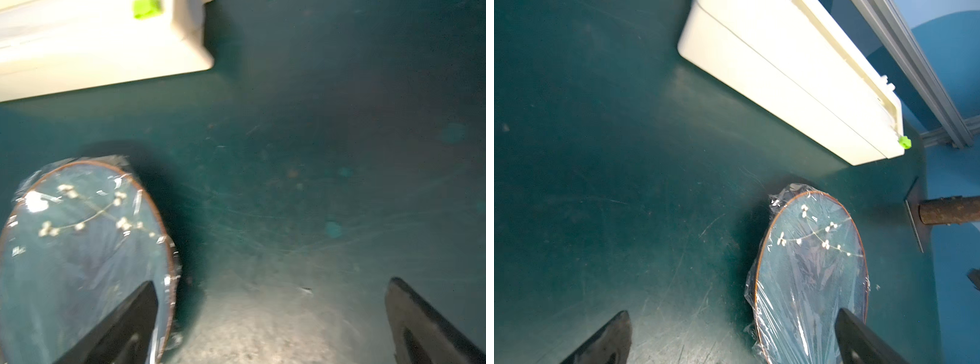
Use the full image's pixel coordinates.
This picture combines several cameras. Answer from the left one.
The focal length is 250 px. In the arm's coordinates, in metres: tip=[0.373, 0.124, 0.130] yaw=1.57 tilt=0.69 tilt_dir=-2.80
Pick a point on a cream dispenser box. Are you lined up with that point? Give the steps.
Cream dispenser box: at (59, 35)
Where the gripper would land if it went straight down: (303, 254)
Error right in the picture ≈ -0.208 m
Error up in the picture ≈ 0.178 m
Picture right, in the arm's axes = (cos(yaw), sin(yaw)) = (cos(1.57), sin(1.57)) = (0.001, 1.000)
Picture up, in the arm's axes = (-sin(yaw), cos(yaw)) = (-1.000, 0.001)
Move = error right × picture right + error up × picture up = -0.208 × (0.001, 1.000) + 0.178 × (-1.000, 0.001) = (-0.178, -0.208) m
Goal = tip + move = (0.373, 0.124) + (-0.178, -0.208) = (0.195, -0.084) m
Length of the move = √((-0.178)² + (-0.208)²) = 0.274 m
Lined up (within 0.02 m)? 0.274 ≥ 0.02, so no
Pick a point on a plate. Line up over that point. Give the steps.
Plate: at (78, 257)
Where the gripper would land if it went straight down: (303, 254)
Error right in the picture ≈ -0.235 m
Error up in the picture ≈ -0.013 m
Picture right, in the arm's axes = (cos(yaw), sin(yaw)) = (cos(1.57), sin(1.57)) = (0.001, 1.000)
Picture up, in the arm's axes = (-sin(yaw), cos(yaw)) = (-1.000, 0.001)
Move = error right × picture right + error up × picture up = -0.235 × (0.001, 1.000) + (-0.013) × (-1.000, 0.001) = (0.013, -0.235) m
Goal = tip + move = (0.373, 0.124) + (0.013, -0.235) = (0.386, -0.111) m
Length of the move = √(0.013² + (-0.235)²) = 0.235 m
Already lined up (within 0.02 m)? 0.235 ≥ 0.02, so no
